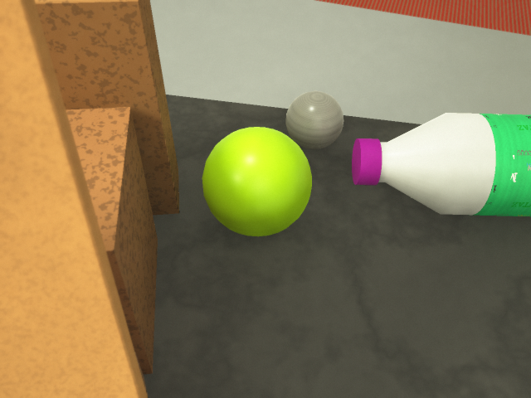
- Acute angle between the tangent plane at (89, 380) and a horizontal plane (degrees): 70
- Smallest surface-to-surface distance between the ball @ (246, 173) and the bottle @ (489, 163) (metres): 0.03
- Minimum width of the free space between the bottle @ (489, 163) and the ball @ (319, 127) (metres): 0.03
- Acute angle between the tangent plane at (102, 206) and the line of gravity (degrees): 90
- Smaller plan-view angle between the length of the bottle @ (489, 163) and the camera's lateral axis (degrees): 0
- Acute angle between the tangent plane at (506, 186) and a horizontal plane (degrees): 71
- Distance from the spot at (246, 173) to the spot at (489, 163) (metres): 0.14
